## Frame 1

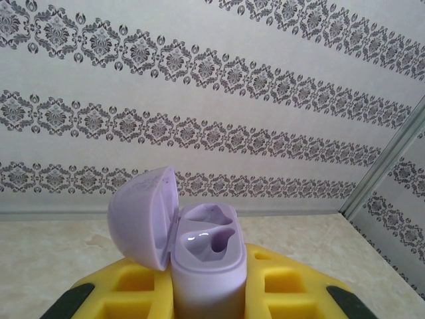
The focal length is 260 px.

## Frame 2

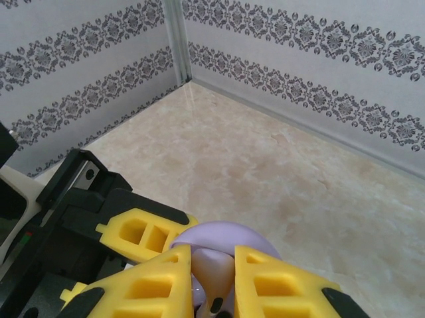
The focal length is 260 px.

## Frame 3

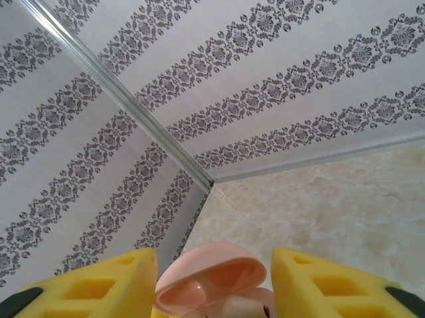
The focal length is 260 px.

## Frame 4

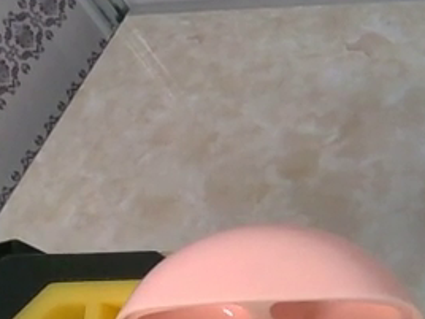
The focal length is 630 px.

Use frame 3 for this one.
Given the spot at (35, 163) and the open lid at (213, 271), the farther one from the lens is the spot at (35, 163).
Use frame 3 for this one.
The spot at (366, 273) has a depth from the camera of 71 mm.
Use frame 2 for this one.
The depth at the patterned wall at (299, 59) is 572 mm.
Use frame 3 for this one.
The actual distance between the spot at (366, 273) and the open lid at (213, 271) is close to 52 mm.
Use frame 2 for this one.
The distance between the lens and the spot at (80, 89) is 658 mm.
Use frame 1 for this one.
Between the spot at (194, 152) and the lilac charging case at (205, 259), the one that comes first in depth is the lilac charging case at (205, 259).
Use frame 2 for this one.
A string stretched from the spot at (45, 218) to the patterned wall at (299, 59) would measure 583 mm.
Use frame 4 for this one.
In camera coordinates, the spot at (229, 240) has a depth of 98 mm.
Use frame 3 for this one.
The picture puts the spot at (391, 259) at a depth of 392 mm.
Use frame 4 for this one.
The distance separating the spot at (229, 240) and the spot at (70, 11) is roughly 825 mm.
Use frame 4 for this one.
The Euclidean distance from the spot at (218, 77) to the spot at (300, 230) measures 601 mm.
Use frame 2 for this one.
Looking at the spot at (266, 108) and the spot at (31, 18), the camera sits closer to the spot at (31, 18).
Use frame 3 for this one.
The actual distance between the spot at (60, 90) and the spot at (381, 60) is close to 708 mm.
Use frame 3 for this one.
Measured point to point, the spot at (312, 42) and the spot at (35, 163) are 635 mm apart.
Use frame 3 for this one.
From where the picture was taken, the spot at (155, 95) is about 732 mm away.
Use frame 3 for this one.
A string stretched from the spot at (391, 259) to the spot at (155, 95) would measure 644 mm.
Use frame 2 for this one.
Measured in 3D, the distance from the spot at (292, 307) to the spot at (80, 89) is 729 mm.
